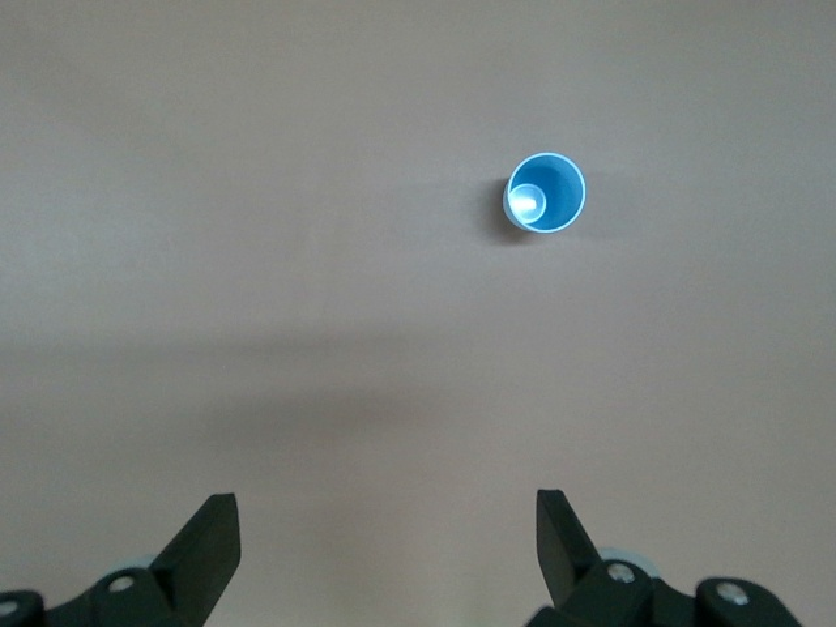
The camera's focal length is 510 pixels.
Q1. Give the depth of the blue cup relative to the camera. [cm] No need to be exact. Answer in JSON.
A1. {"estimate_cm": 60}

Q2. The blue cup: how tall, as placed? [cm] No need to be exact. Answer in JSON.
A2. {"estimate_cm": 7}

